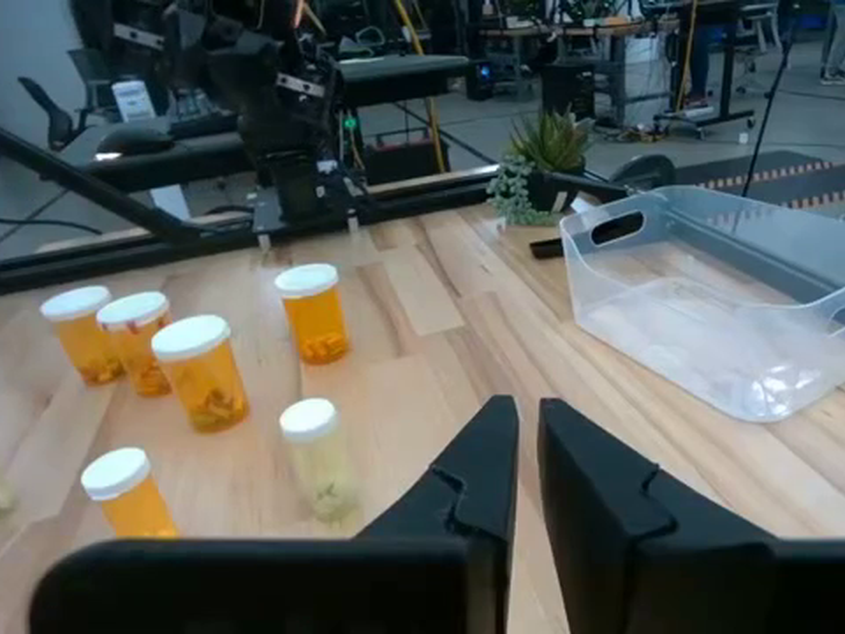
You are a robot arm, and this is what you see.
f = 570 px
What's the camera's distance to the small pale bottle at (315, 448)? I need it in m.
Close to 0.283 metres.

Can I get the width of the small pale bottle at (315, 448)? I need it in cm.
That'd be about 2.7 centimetres.

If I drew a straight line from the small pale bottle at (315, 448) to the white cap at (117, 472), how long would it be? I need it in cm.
I get 8.8 centimetres.

